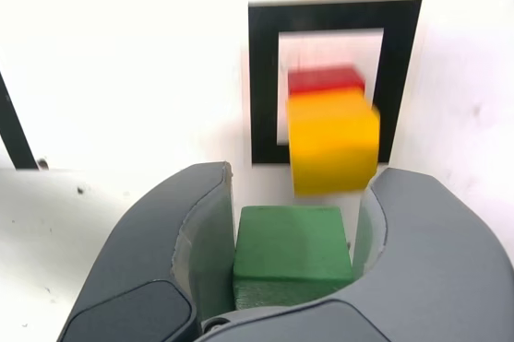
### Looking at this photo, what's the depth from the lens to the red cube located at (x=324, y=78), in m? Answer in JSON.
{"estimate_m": 0.20}

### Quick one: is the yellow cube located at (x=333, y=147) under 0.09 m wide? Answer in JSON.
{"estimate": true}

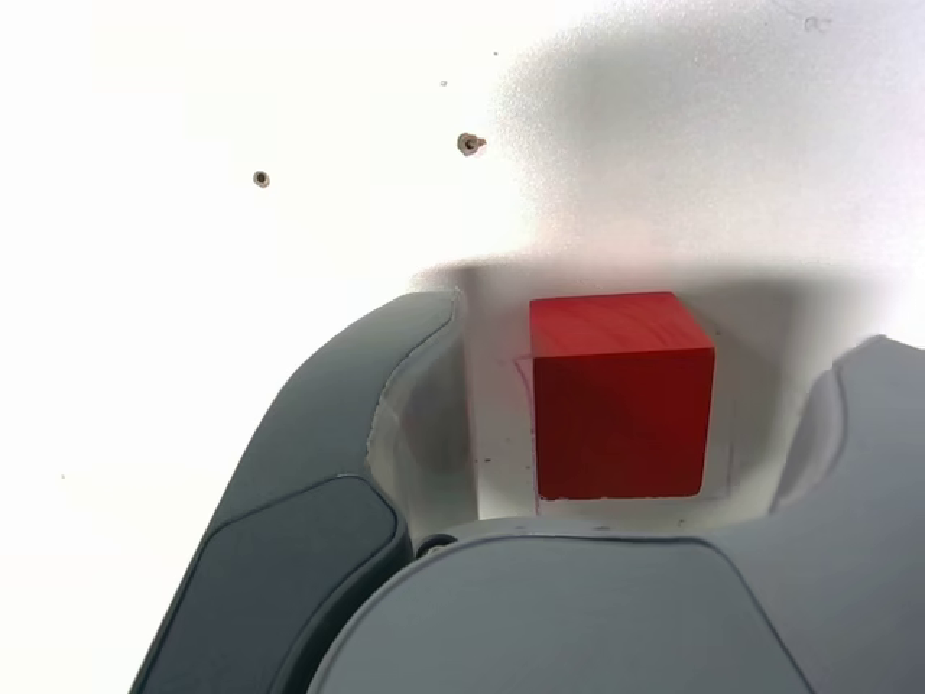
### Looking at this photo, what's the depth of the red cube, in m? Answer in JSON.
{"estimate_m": 0.13}

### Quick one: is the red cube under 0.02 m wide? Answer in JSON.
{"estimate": false}

